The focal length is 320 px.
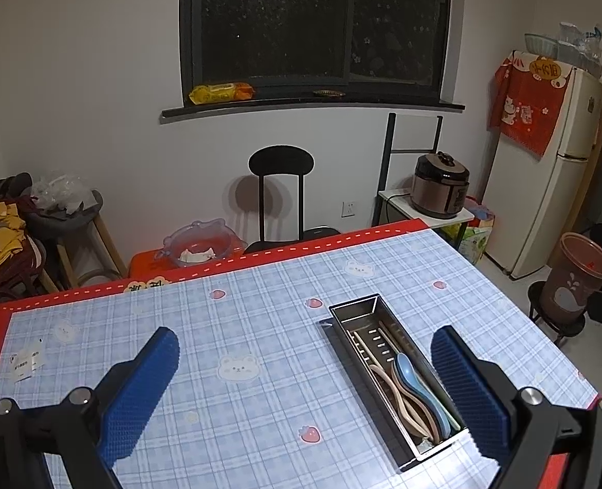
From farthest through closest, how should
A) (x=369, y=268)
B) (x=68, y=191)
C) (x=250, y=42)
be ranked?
1. (x=250, y=42)
2. (x=68, y=191)
3. (x=369, y=268)

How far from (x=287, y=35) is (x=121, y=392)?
1452mm

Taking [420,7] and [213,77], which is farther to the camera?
[420,7]

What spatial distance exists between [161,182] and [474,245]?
172.9 cm

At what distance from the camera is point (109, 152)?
1.051m

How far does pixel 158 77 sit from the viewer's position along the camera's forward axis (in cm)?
98.5

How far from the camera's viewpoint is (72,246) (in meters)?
1.156

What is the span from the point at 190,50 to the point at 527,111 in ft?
5.744

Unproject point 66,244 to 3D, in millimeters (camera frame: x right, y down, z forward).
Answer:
(-1051, 2, 1135)

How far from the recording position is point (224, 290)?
23.40 inches

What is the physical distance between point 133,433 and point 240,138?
129.6cm

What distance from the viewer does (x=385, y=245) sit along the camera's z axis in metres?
0.728

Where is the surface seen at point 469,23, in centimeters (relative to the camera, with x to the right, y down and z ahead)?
(92.5, -122.4, 125.2)

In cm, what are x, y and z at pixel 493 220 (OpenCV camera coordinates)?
(121.3, -15.2, 173.8)

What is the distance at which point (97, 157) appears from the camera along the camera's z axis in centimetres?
103.9

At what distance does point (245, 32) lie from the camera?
3.598 ft

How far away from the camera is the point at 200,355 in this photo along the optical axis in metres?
0.471

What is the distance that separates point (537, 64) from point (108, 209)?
2.276 metres

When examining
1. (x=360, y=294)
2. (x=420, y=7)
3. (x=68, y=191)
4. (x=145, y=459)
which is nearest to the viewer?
(x=145, y=459)

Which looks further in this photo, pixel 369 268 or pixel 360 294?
pixel 369 268

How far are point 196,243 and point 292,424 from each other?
1075mm

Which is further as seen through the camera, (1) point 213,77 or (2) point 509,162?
(2) point 509,162

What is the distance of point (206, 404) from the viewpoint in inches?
15.73
